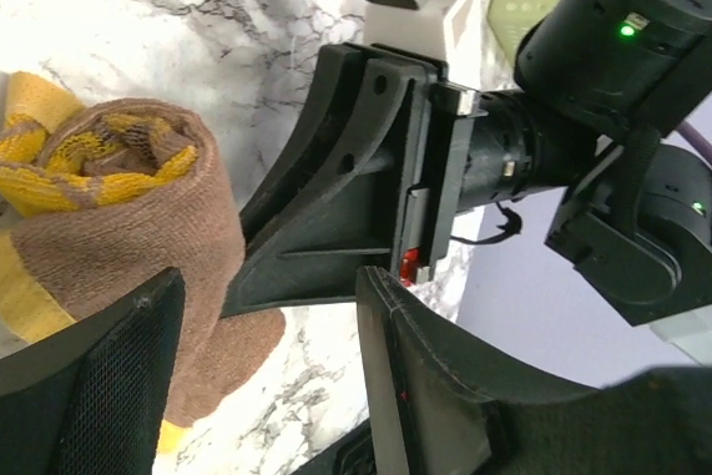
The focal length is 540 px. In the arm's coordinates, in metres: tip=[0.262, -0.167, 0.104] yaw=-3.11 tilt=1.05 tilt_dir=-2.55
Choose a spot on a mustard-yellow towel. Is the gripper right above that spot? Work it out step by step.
Mustard-yellow towel: at (31, 185)
Going straight down, the gripper lands at: (172, 243)
Offset right in the image ≈ -0.026 m
Offset up in the image ≈ 0.022 m
Image right, in the arm's axes = (cos(yaw), sin(yaw)) = (cos(-3.11), sin(-3.11)) = (-1.000, -0.032)
Image up, in the arm's axes = (-sin(yaw), cos(yaw)) = (0.032, -1.000)
Move = offset right × image right + offset up × image up = -0.026 × (-1.000, -0.032) + 0.022 × (0.032, -1.000) = (0.027, -0.021) m
Target = tip + move = (0.262, -0.167) + (0.027, -0.021) = (0.289, -0.188) m
Length of the move = √(0.027² + (-0.021)²) = 0.034 m
Lined up (within 0.02 m)? 0.034 ≥ 0.02, so no
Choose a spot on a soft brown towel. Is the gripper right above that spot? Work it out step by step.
Soft brown towel: at (124, 252)
Going straight down, the gripper lands at: (172, 243)
Offset right in the image ≈ -0.015 m
Offset up in the image ≈ 0.002 m
Image right, in the arm's axes = (cos(yaw), sin(yaw)) = (cos(-3.11), sin(-3.11)) = (-1.000, -0.032)
Image up, in the arm's axes = (-sin(yaw), cos(yaw)) = (0.032, -1.000)
Move = offset right × image right + offset up × image up = -0.015 × (-1.000, -0.032) + 0.002 × (0.032, -1.000) = (0.015, -0.002) m
Target = tip + move = (0.262, -0.167) + (0.015, -0.002) = (0.277, -0.169) m
Length of the move = √(0.015² + (-0.002)²) = 0.015 m
Lined up (within 0.02 m)? 0.015 < 0.02, so yes
